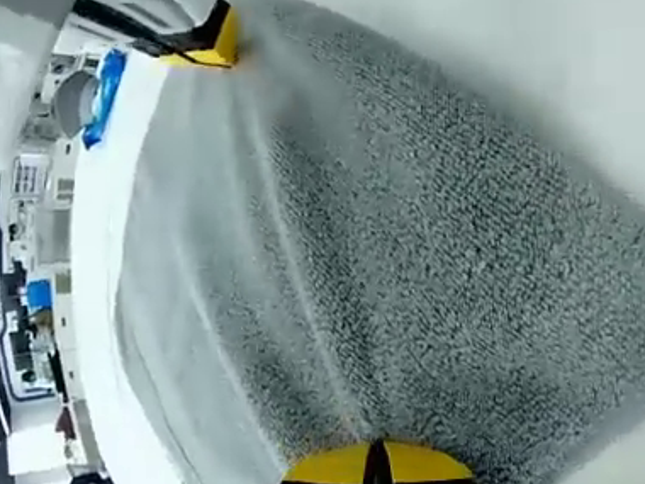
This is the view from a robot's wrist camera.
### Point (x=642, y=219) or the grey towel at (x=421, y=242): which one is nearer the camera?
Point (x=642, y=219), I think.

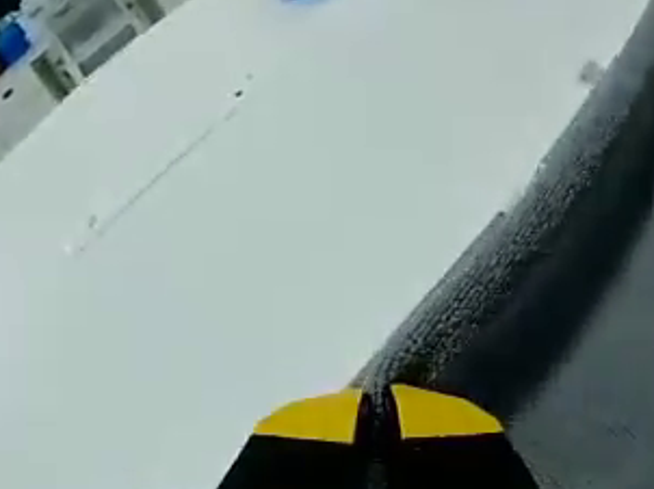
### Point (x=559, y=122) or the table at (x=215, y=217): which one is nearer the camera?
Point (x=559, y=122), I think.

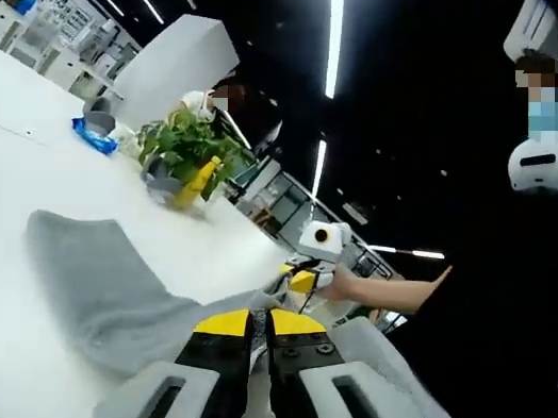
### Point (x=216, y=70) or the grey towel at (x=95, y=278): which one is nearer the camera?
The grey towel at (x=95, y=278), I think.

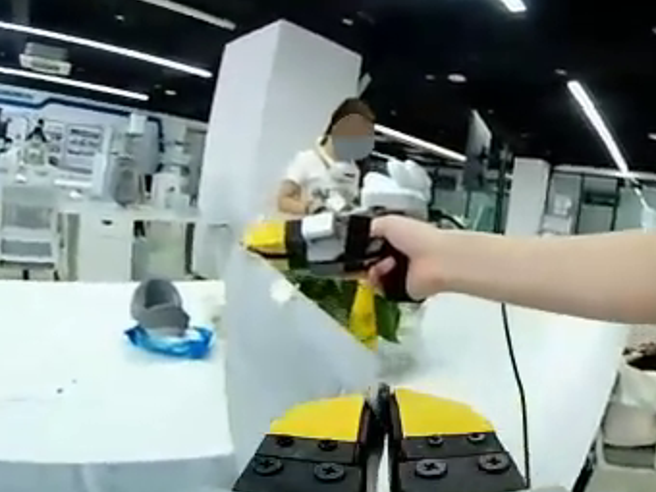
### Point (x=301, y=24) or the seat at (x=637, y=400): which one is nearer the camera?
The seat at (x=637, y=400), I think.

